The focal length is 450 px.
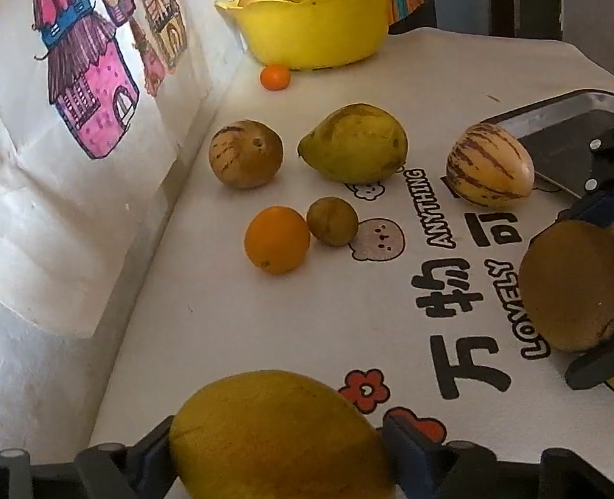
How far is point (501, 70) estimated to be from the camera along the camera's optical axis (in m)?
0.466

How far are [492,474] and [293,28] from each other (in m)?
0.470

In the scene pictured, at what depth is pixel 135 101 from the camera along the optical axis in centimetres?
25.2

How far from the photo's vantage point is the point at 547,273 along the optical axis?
167 millimetres

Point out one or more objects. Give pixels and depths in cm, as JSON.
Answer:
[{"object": "grey metal tray", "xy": [579, 133], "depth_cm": 32.4}, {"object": "green-yellow pear-shaped fruit", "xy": [354, 143], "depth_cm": 26.9}, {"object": "cream purple-striped melon-like fruit", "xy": [491, 169], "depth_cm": 23.4}, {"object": "tiny orange", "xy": [276, 75], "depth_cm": 46.9}, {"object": "brown striped round fruit", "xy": [245, 154], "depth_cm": 29.5}, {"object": "white printed tablecloth", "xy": [342, 308], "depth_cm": 21.7}]

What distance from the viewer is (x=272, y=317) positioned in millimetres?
218

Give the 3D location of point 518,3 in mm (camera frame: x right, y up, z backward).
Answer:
(1157, 1389, -2015)

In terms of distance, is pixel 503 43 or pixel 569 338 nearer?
pixel 569 338

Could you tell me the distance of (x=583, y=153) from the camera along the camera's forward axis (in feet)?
0.985

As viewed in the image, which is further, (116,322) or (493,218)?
(493,218)

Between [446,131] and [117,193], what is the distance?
0.855 feet

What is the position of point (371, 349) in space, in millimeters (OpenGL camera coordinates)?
(29, -44, -195)

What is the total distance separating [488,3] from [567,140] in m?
2.388

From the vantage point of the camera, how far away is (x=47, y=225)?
0.525ft

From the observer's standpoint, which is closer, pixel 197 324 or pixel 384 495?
pixel 384 495

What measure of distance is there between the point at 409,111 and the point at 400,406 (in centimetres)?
29.8

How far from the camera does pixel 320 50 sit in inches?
18.53

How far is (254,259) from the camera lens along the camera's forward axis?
0.232m
